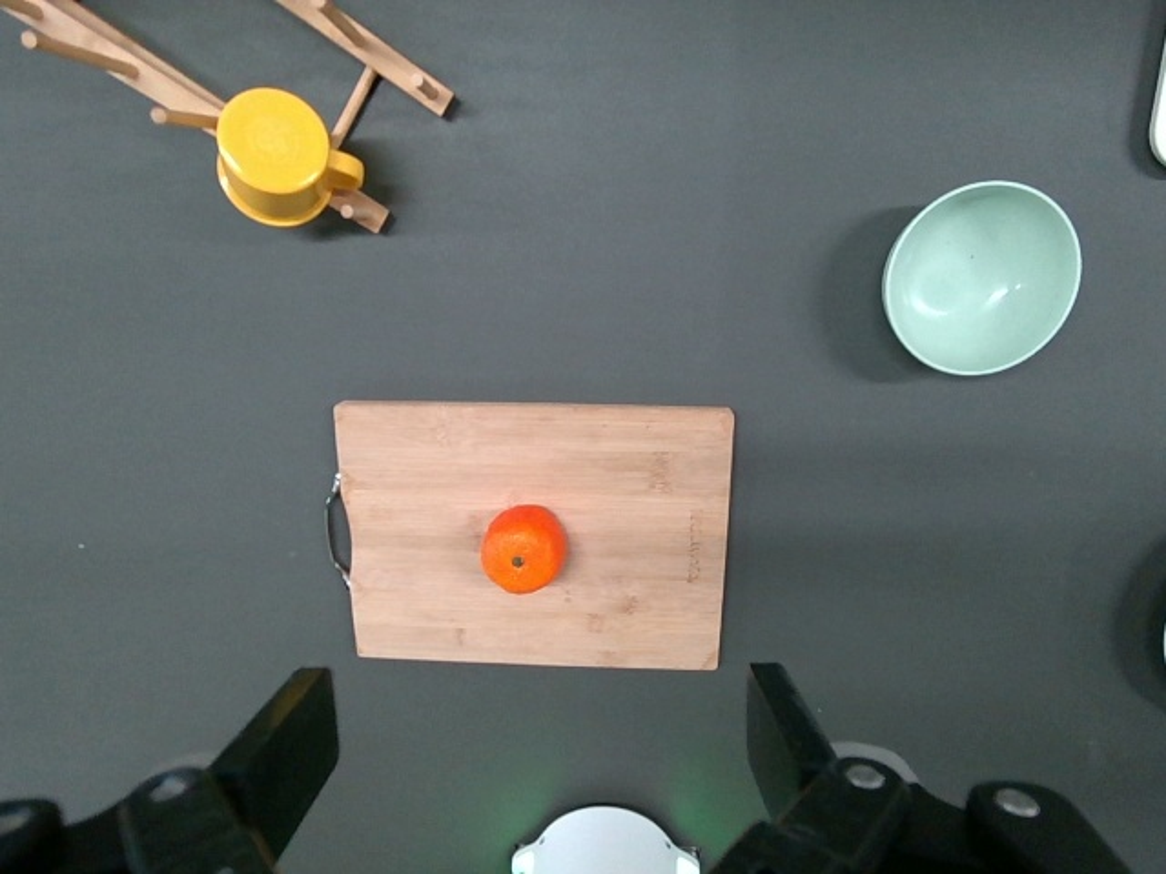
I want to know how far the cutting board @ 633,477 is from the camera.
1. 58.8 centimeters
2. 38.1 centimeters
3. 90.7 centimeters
1. 58.8 centimeters
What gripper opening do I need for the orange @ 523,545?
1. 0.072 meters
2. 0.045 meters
1. 0.072 meters
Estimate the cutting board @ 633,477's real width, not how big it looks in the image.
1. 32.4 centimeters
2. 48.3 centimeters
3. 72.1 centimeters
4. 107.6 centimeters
1. 32.4 centimeters
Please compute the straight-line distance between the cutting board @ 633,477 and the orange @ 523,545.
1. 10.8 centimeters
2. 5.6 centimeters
1. 10.8 centimeters
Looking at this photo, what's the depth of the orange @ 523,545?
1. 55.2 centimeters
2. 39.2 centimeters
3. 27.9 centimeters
1. 55.2 centimeters
